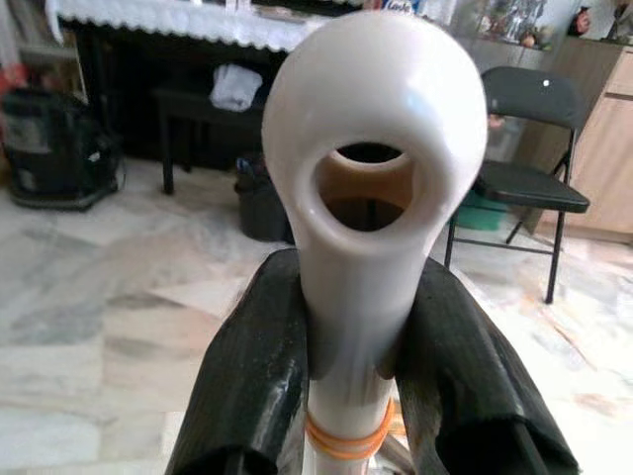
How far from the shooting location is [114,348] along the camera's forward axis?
101.5 centimetres

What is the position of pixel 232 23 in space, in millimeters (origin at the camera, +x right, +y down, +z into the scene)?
(-306, -750, 1399)

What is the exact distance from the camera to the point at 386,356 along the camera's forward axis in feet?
0.253

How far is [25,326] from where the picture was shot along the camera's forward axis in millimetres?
1029

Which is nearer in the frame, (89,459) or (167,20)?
(89,459)

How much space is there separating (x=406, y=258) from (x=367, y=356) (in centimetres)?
2.4

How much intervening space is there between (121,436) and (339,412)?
0.951 meters

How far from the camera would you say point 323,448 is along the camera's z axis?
0.333 ft

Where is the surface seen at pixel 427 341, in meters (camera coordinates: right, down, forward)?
(0.018, 0.018, 0.068)

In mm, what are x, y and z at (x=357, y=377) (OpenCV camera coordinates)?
(8, 28, 81)

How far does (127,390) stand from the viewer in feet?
3.048

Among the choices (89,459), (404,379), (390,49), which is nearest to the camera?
(390,49)

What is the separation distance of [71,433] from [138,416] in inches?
5.13

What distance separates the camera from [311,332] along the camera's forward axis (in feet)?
0.249

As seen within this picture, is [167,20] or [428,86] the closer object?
[428,86]

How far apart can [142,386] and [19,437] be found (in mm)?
240

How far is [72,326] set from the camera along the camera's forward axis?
1052mm

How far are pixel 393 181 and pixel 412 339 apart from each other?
0.098 ft

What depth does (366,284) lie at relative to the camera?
0.205 feet

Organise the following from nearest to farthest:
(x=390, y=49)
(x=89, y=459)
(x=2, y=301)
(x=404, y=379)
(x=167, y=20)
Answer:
(x=390, y=49), (x=404, y=379), (x=89, y=459), (x=2, y=301), (x=167, y=20)

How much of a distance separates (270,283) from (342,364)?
21 mm

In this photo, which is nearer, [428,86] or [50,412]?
[428,86]

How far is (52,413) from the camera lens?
86.7cm
